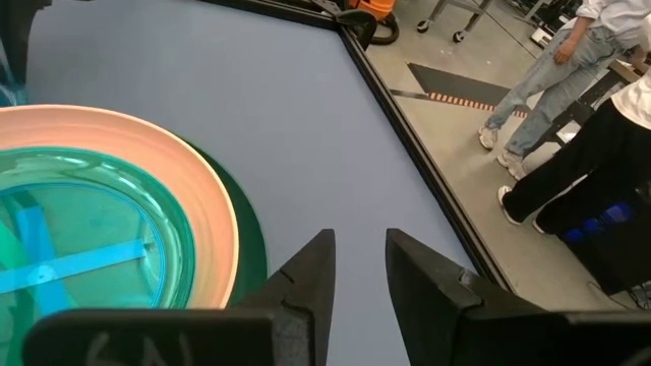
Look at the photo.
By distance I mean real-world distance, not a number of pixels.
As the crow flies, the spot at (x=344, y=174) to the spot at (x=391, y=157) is 9.2 centimetres.
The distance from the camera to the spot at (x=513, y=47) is 430.0 centimetres.
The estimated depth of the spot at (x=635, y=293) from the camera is 195.4 centimetres.
